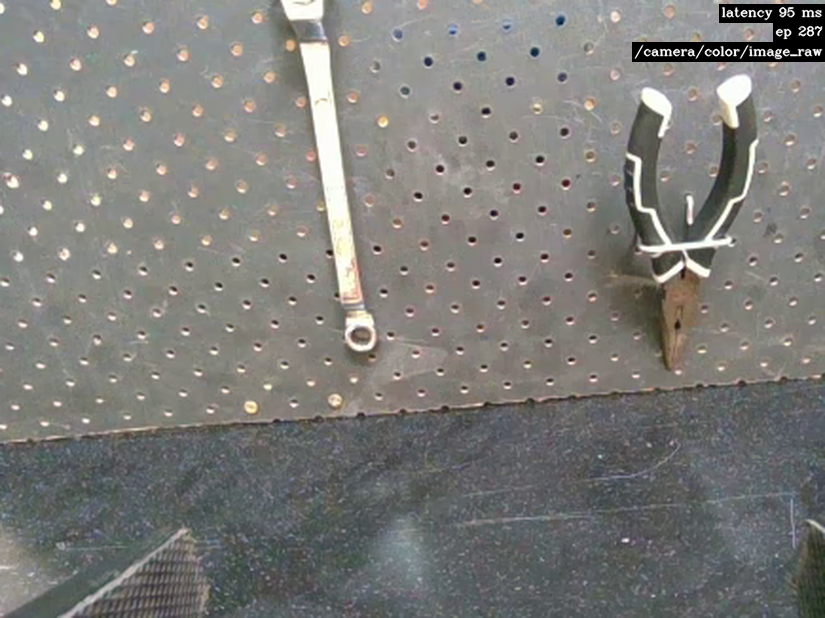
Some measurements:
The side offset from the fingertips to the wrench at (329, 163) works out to 9.4 cm to the left.
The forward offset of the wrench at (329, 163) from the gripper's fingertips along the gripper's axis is 24.2 cm.
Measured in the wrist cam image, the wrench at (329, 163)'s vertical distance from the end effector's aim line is 1.3 cm up.
